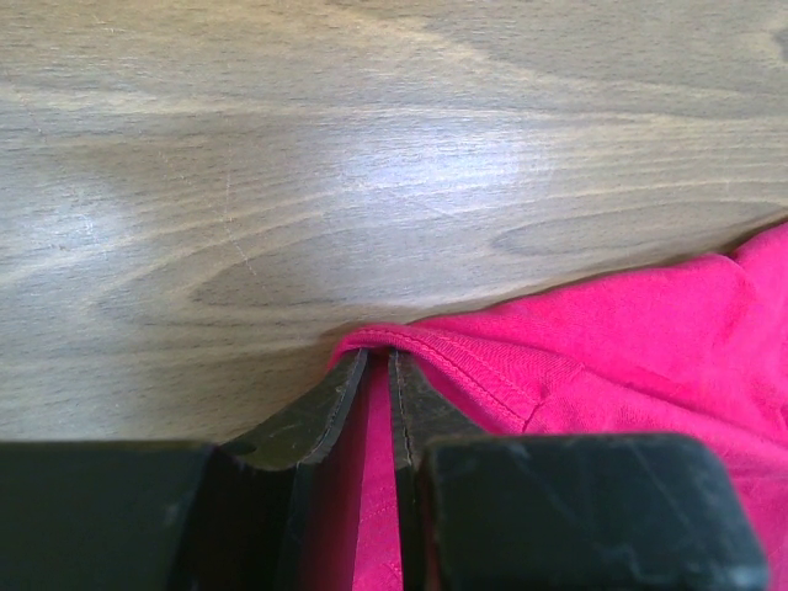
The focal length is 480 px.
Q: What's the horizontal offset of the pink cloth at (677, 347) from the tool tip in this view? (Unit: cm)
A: right: 11.6
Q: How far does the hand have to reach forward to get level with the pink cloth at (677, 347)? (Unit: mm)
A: 22
